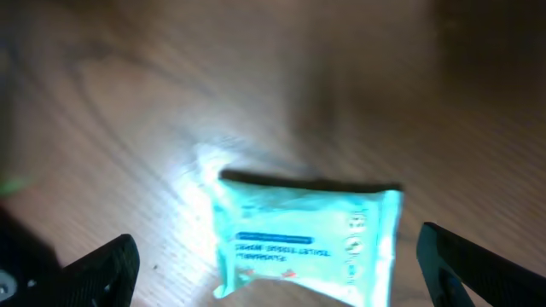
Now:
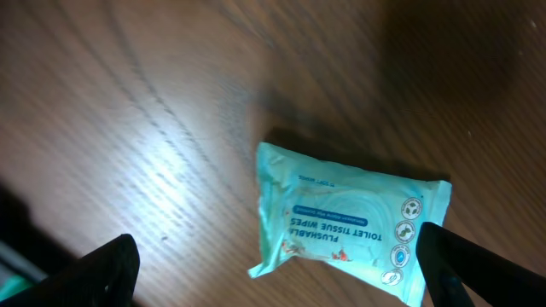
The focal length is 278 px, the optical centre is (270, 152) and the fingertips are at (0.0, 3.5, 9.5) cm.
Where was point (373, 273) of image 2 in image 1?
[328, 287]
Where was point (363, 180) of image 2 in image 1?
[303, 201]
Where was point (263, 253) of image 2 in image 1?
[222, 276]
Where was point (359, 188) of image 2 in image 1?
[299, 209]
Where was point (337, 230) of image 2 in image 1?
[282, 250]
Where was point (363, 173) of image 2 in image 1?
[304, 194]
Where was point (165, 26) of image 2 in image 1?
[125, 92]
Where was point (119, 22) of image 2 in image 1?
[91, 97]
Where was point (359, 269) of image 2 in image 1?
[313, 284]
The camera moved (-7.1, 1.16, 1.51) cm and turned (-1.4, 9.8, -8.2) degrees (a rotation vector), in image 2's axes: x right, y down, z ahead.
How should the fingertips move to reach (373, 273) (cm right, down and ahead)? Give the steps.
In image 1: (328, 287)
Lens distortion: small
With the camera's turn undone = (328, 287) rotated by (1.4, -9.8, 8.2) degrees = (261, 280)
Disparity in x = 261 - 373 = -112 px
Pixels from centre = 261 - 270 = -9 px
Depth = (focal length * move right - pixels from centre * move ahead) / disparity = (278 * (-7.1) - (-9) * 1.51) / (-112) = (-1973.8 - (-13.59)) / (-112) = -1960.21 / (-112) = 17.5 cm
Right of the camera = (x - centre x) * depth / focal length = (373 - 270) * 17.5 / 278 = 6.5 cm
Down from the camera = (y - centre y) * depth / focal length = (273 - 152) * 17.5 / 278 = 7.6 cm
From the fingertips = (right, down, depth) - fingertips = (6.5, 7.6, 17.5) - (0.0, 3.5, 9.5) = (6.5, 4.1, 8.0) cm
Would closing now pinch that exact spot? no
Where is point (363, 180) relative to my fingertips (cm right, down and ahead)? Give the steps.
In image 1: (303, 201)
Lens distortion: small
With the camera's turn undone = (303, 201) rotated by (1.4, -9.8, 8.2) degrees = (249, 195)
Disparity in x = 249 - 363 = -114 px
Pixels from centre = 249 - 270 = -21 px
Depth = (focal length * move right - pixels from centre * move ahead) / disparity = (278 * (-7.1) - (-21) * 1.51) / (-114) = (-1973.8 - (-31.71)) / (-114) = -1942.09 / (-114) = 17.0 cm
Right of the camera = (x - centre x) * depth / focal length = (363 - 270) * 17.0 / 278 = 5.7 cm
Down from the camera = (y - centre y) * depth / focal length = (180 - 152) * 17.0 / 278 = 1.7 cm
From the fingertips = (right, down, depth) - fingertips = (5.7, 1.7, 17.0) - (0.0, 3.5, 9.5) = (5.7, -1.8, 7.5) cm
Would closing now pinch that exact spot? no
